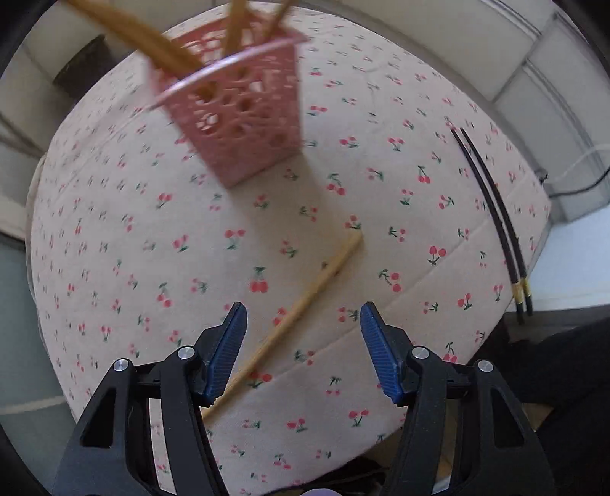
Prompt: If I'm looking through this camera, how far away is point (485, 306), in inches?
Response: about 6.0 in

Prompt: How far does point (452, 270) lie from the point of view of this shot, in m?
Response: about 0.158 m

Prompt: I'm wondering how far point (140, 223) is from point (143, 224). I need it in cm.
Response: about 0.5 cm

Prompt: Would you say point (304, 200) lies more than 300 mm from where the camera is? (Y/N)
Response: N

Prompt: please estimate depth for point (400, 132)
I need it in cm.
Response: about 18.5 cm

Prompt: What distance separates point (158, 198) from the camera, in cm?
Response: about 17.0 cm

